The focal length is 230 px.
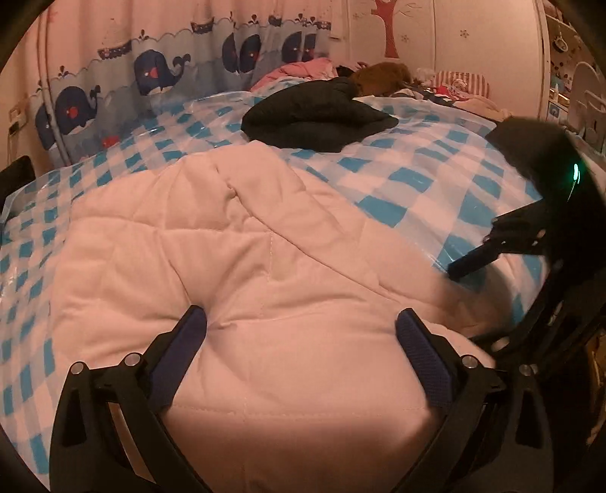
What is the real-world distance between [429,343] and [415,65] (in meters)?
1.566

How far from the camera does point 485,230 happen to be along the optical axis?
0.216 m

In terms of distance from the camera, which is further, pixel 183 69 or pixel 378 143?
pixel 183 69

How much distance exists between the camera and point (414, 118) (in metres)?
0.605

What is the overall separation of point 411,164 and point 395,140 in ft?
0.411

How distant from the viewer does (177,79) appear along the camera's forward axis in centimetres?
71.6

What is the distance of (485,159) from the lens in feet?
1.122

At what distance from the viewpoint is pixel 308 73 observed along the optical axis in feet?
3.304

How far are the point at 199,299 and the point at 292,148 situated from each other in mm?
428

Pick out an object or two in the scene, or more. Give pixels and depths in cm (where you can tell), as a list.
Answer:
- whale-print curtain (152,71)
- black garment (318,117): 46.2 cm
- large white quilted jacket (234,258)
- blue-and-white checked bed cover (416,178): 30.0 cm

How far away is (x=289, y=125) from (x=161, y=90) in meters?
0.705

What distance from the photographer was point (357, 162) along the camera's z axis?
14.59 inches

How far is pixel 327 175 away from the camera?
13.75 inches

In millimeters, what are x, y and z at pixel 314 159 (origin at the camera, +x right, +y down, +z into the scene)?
(26, -163, 408)

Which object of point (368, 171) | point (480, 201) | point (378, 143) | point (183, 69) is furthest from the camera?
point (183, 69)

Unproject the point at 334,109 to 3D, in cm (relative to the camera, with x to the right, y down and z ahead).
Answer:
(7.6, -31.1, 45.3)

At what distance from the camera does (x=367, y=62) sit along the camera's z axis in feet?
3.778

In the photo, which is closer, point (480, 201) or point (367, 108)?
point (480, 201)
